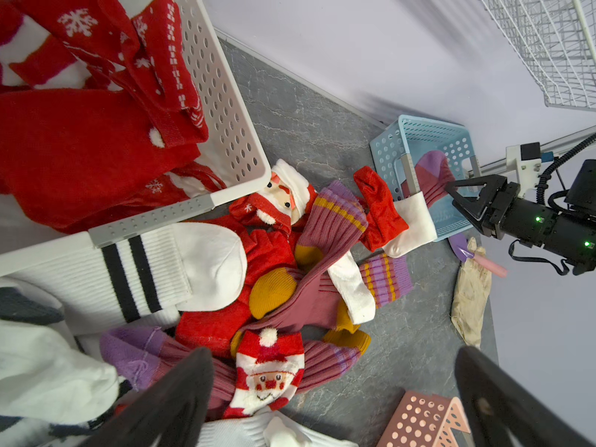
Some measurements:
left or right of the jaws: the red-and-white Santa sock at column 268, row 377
left
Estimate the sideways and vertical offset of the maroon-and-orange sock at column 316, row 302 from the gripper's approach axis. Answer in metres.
0.02 m left; 0.16 m down
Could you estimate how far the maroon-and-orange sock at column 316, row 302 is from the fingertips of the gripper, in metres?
around 0.25 m
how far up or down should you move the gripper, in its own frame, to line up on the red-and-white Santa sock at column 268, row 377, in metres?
0.16 m down
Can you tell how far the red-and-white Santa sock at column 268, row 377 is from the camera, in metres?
around 0.25 m
